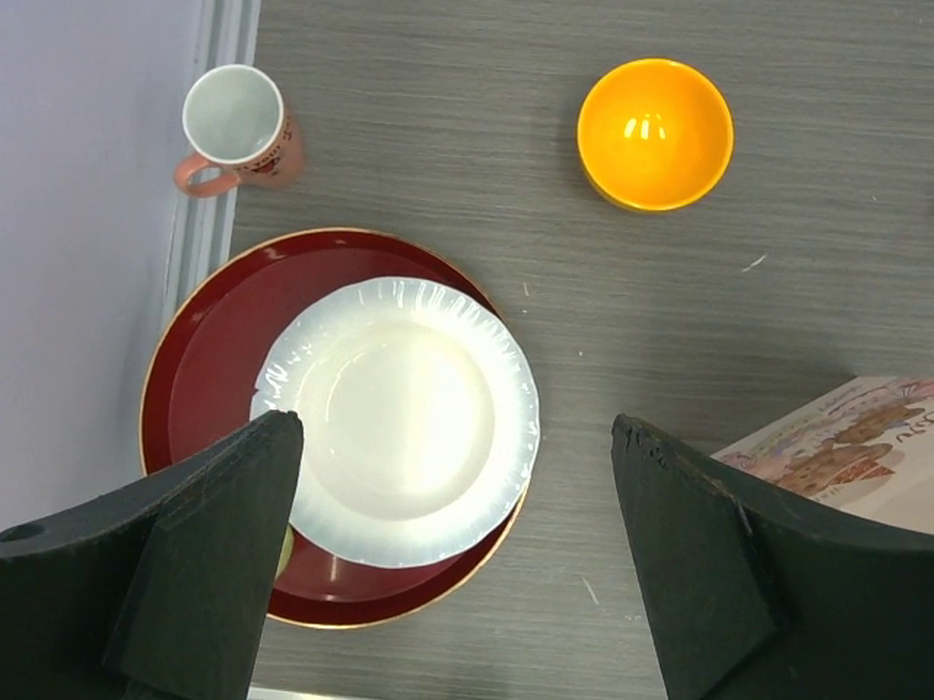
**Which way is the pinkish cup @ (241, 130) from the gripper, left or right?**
Left

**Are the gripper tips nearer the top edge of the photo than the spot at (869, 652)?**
Yes

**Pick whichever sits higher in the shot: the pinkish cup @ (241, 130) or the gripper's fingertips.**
The pinkish cup @ (241, 130)

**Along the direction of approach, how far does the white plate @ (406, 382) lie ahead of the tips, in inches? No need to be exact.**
7 inches

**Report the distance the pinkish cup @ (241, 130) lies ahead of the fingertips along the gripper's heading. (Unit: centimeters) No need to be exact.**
30 centimeters

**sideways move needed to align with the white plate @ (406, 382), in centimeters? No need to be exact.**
Left: 4 centimeters

